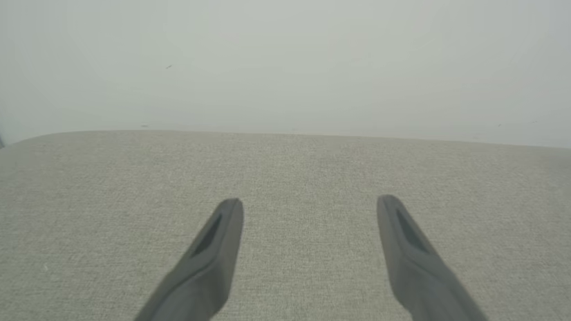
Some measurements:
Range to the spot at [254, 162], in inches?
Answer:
15.6in.
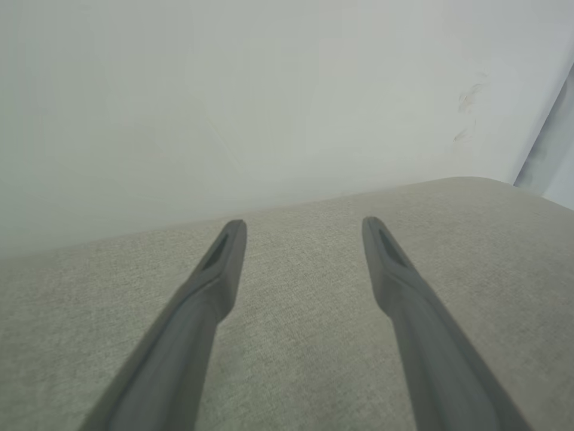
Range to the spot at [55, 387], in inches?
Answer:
5.8in.
